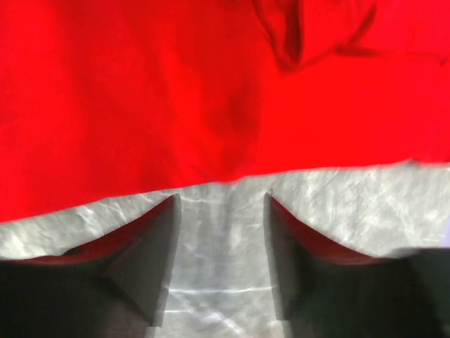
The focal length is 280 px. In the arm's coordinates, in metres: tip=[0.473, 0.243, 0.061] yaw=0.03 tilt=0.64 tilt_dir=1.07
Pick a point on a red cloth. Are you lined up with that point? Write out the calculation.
Red cloth: at (130, 96)
Going straight down, the gripper lands at: (202, 177)
Gap right in the picture: about -0.039 m
Gap up in the picture: about 0.053 m
Picture right, in the arm's axes = (cos(yaw), sin(yaw)) = (cos(0.03), sin(0.03)) = (1.000, 0.030)
Picture up, in the arm's axes = (-sin(yaw), cos(yaw)) = (-0.030, 1.000)
Move = gap right * picture right + gap up * picture up = -0.039 * (1.000, 0.030) + 0.053 * (-0.030, 1.000) = (-0.041, 0.052) m
Goal = tip + move = (0.473, 0.243) + (-0.041, 0.052) = (0.432, 0.295) m
Distance to move = sqrt((-0.041)^2 + 0.052^2) = 0.066 m
Lined up (within 0.02 m)? 0.066 >= 0.02, so no
